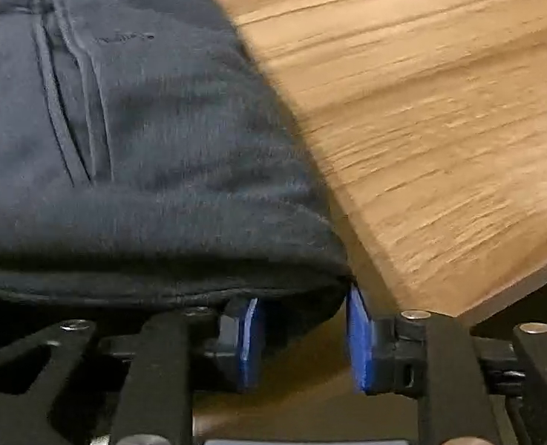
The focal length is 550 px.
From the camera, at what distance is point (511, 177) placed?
0.740ft

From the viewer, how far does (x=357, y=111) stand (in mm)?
256

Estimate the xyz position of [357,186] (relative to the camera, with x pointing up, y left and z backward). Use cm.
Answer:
(1.5, -3.5, -23.3)

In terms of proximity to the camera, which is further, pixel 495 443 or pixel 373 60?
pixel 373 60

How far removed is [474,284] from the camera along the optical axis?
20.1cm

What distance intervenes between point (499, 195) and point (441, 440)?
0.180m

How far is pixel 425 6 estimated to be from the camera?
29.8cm

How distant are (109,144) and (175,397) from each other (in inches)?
3.93

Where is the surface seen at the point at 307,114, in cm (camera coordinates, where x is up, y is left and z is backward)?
(5.0, -1.6, -25.9)

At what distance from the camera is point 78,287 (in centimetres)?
12.6

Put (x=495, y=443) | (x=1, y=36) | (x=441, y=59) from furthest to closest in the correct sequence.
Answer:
(x=441, y=59)
(x=1, y=36)
(x=495, y=443)

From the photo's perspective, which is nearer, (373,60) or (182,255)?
(182,255)

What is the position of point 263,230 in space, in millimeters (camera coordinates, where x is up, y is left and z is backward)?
(-2, 2, -133)

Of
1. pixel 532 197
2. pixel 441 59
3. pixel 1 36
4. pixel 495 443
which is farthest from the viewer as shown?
pixel 441 59

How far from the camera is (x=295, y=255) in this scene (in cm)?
13.3

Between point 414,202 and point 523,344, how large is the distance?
5.70 inches

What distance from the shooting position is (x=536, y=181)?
222mm

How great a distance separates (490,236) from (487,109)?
0.235 ft

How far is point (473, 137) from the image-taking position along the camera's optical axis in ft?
0.789

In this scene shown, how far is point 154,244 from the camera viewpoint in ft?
0.413

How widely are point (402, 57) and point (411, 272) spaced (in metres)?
0.123

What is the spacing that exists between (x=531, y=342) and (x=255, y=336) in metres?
0.051

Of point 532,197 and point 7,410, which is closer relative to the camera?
point 7,410
